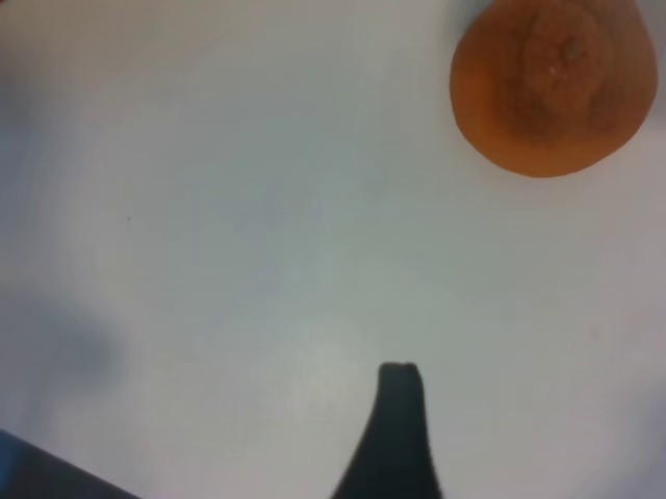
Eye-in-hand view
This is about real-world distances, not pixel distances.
1. Please compute the straight-line distance between pixel [514, 31] and pixel [9, 266].
Approximately 28.4cm.
2. in the picture how much farther away pixel [180, 193] is than pixel [514, 31]
Approximately 7.6cm.
3. Depth estimate for pixel [298, 251], please.
Approximately 28.2cm.
4. Calculate the distance from pixel [298, 251] to pixel [296, 337].
Approximately 4.6cm.
5. i need the depth for pixel [296, 337]
Approximately 28.4cm.
6. In three-dimensional space, how far apart are pixel [580, 421] and pixel [143, 339]?
Approximately 23.2cm.
7. Work out how far pixel [580, 421] is from the camera's viewpoint.
Approximately 27.0cm.
